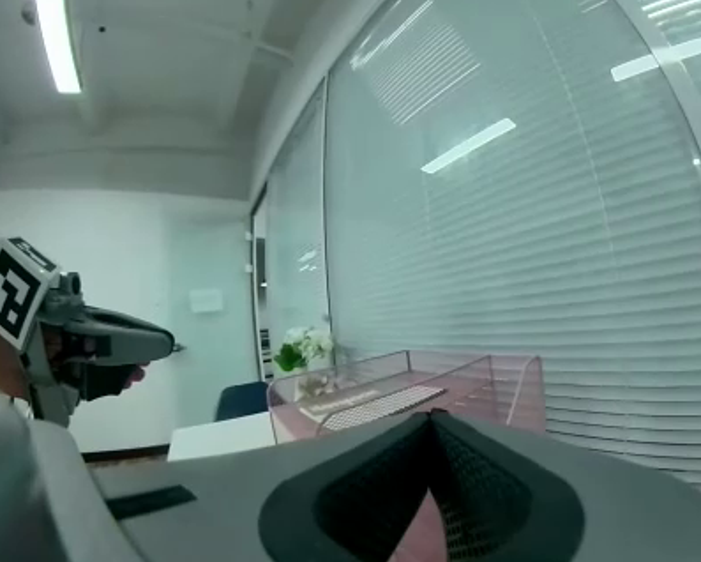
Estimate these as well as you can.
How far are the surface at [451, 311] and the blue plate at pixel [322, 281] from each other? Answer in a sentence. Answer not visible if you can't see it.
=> not visible
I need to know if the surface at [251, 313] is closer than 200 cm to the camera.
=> No.
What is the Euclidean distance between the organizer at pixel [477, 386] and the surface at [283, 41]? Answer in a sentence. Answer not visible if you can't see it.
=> From the organizer at pixel [477, 386] to the surface at [283, 41] it is 282.8 cm.
